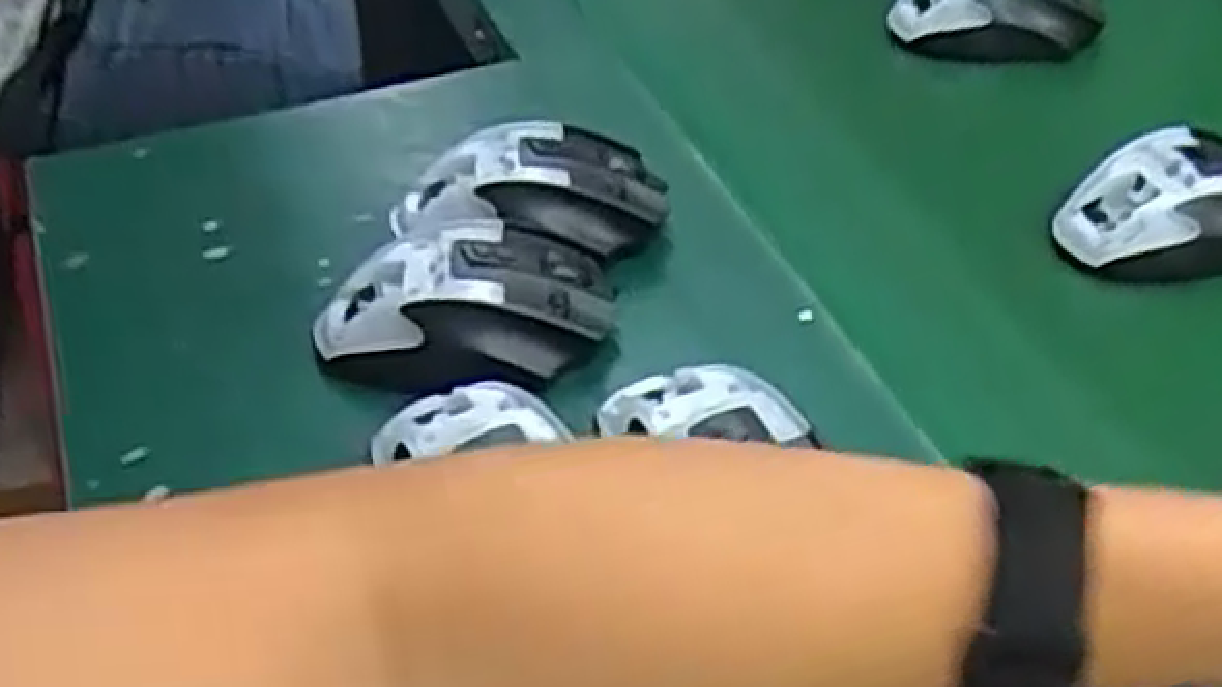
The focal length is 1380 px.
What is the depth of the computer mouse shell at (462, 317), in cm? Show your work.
Edge pixels: (313, 321), (615, 311)
True size ≈ 12.0 cm
Size in the image = sqrt((615 - 313)^2 + (321 - 311)^2) = 302 px
Distance from the camera = focal length * true size / size in the image = 1380 * 12.0 / 302 = 54.8 cm
